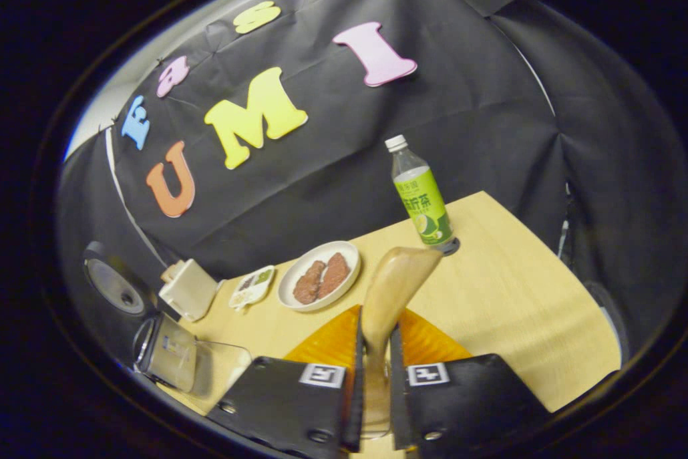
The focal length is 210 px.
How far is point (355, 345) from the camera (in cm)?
9.1
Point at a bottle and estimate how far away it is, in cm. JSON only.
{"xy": [421, 198], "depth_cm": 32.6}
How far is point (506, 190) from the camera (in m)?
0.605
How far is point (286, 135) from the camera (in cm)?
58.1
